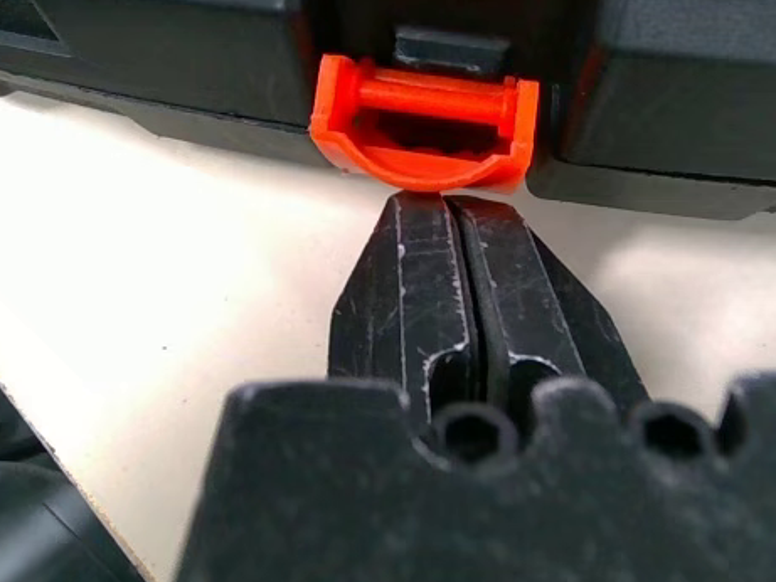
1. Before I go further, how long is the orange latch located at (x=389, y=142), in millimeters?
It comes to about 25 millimeters.
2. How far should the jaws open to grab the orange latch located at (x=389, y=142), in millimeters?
Just about 15 millimeters.
